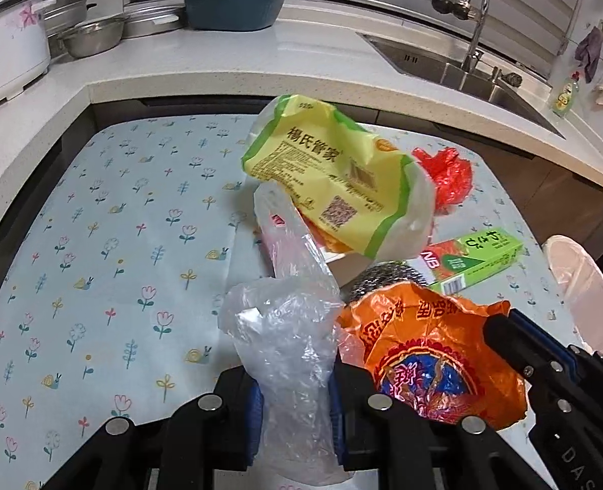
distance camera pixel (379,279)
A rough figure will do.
9 in
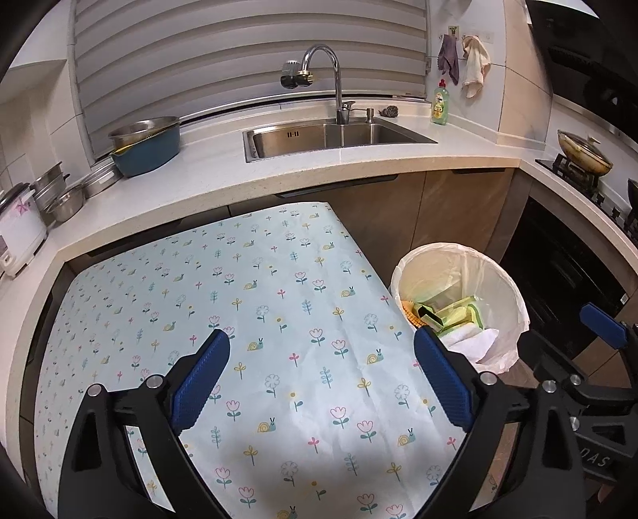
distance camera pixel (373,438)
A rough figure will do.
7 in
